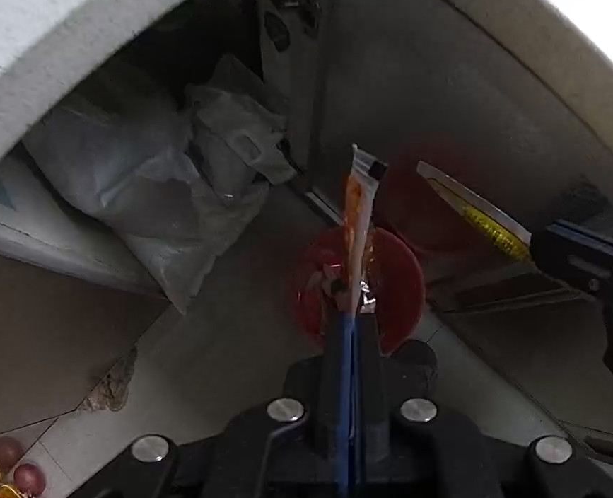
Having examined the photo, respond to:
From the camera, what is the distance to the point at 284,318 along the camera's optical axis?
915 mm

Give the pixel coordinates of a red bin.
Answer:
(359, 288)

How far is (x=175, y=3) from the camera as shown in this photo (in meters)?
0.212

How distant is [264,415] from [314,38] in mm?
397

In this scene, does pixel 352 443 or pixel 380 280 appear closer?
pixel 352 443

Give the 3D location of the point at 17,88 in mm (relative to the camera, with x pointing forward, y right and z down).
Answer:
(171, -149, -76)

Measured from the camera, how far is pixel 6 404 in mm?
518

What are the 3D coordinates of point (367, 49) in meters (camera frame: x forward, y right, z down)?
(0.368, 0.054, -0.185)

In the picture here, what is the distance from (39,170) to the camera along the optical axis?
1.669ft

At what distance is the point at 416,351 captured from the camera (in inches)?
34.66

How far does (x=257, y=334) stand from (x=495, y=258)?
0.556 m

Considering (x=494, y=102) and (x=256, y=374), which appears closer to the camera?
(x=494, y=102)

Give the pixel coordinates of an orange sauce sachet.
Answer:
[359, 217]

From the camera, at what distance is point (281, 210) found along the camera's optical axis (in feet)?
3.120

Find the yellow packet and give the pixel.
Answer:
(474,209)

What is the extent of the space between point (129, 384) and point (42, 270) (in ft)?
1.882

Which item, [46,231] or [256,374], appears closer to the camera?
[46,231]

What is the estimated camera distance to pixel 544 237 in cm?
14.8

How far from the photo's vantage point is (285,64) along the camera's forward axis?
0.504 meters

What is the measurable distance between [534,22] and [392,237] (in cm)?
52.1
